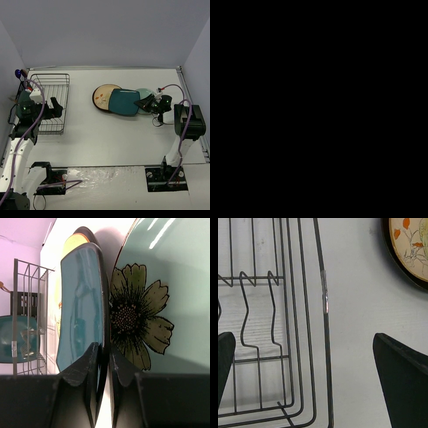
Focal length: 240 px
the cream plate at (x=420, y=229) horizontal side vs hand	right
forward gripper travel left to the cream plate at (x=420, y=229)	29 centimeters
